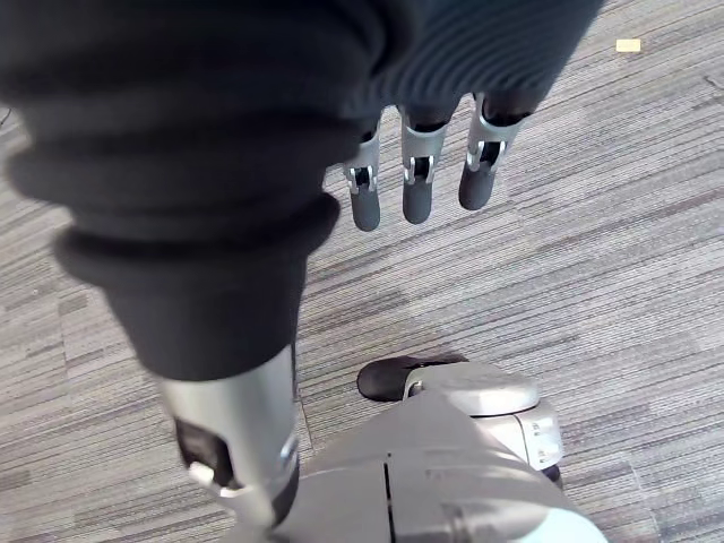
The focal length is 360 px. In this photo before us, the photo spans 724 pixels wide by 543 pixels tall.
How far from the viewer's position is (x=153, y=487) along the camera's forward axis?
600mm

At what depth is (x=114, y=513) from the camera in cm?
60.6

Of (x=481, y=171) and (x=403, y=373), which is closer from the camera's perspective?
(x=481, y=171)

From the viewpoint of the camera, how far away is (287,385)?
0.08m

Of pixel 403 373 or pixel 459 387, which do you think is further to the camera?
pixel 403 373

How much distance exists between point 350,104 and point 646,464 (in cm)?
62.3

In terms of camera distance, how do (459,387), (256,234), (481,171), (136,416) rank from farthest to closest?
(136,416) > (459,387) > (481,171) > (256,234)

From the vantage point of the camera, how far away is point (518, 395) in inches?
11.67

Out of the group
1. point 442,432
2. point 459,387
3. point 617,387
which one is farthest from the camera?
point 617,387

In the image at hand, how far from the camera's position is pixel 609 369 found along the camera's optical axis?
0.49 m

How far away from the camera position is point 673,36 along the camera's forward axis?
0.54 meters

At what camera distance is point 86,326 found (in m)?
0.67

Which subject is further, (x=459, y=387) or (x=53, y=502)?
(x=53, y=502)

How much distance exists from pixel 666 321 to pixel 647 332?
0.03 metres

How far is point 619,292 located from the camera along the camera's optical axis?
0.50 meters

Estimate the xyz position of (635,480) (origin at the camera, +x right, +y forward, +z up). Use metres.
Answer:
(0.381, 0.465, -0.252)

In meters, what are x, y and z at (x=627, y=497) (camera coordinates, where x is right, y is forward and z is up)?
(0.370, 0.464, -0.273)

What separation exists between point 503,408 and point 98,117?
31.9cm

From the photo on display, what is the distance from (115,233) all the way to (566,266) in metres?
0.59

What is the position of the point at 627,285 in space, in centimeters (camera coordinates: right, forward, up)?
(39.8, 50.4, 0.4)

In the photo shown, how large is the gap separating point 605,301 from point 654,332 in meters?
0.07

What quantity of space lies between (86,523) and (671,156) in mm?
1103

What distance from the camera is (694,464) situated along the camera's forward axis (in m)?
0.46
